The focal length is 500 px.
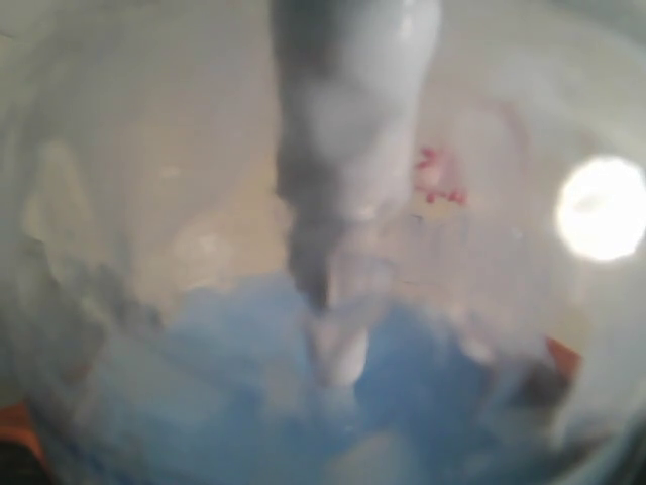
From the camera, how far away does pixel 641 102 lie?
1.148 feet

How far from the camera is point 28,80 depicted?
393mm

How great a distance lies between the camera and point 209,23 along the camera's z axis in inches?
15.82

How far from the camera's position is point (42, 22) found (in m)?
0.437
